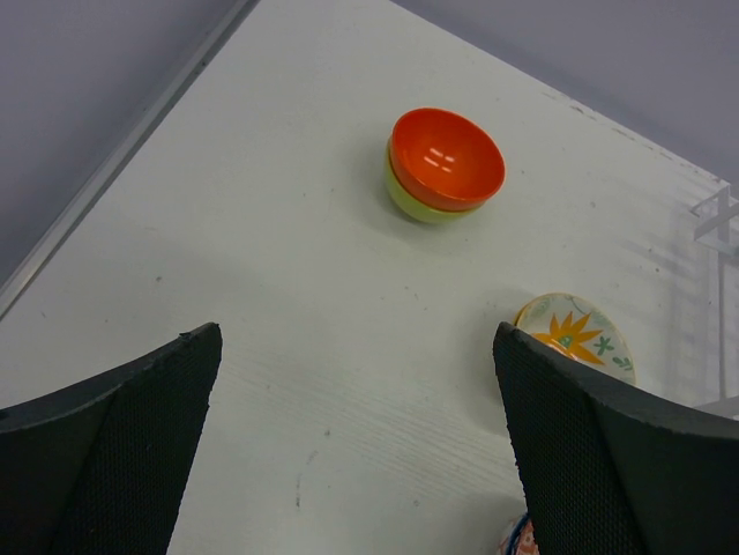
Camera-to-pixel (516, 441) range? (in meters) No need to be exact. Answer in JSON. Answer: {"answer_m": 0.13}
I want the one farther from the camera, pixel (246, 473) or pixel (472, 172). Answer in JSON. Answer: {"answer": "pixel (472, 172)"}
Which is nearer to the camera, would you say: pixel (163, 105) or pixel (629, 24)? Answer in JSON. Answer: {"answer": "pixel (163, 105)"}
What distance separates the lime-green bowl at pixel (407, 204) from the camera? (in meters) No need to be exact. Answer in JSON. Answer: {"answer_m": 0.42}
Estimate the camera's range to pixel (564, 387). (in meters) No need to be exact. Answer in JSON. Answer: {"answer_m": 0.10}
